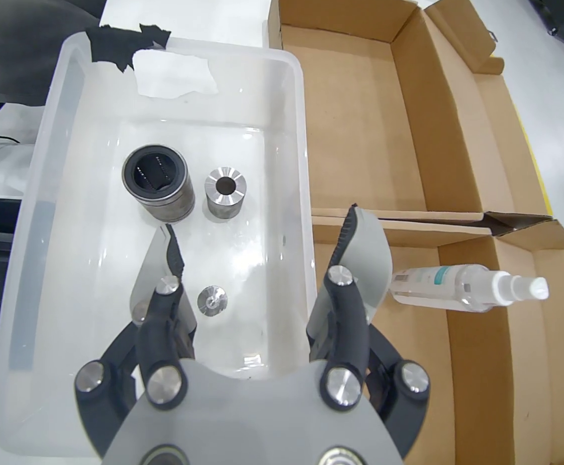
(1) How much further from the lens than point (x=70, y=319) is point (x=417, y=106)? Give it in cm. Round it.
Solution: 12 cm
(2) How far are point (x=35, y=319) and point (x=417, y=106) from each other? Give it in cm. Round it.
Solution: 47 cm
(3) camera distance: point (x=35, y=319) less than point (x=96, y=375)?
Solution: no
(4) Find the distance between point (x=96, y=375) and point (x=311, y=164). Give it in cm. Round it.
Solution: 28 cm
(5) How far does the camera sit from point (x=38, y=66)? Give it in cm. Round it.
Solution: 32 cm
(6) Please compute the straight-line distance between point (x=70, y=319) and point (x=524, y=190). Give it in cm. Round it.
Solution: 65 cm
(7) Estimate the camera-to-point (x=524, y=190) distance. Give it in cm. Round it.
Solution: 39 cm
